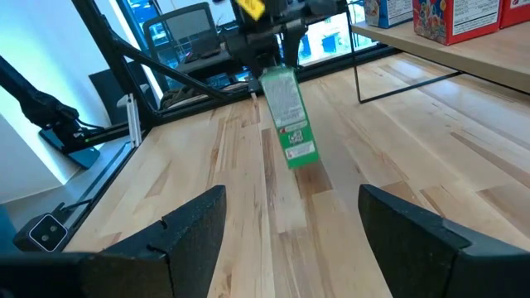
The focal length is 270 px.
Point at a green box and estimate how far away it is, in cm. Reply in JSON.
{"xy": [278, 82], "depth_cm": 30.4}
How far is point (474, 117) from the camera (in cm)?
38.5
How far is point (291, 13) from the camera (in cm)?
32.8
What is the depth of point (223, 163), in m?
0.482
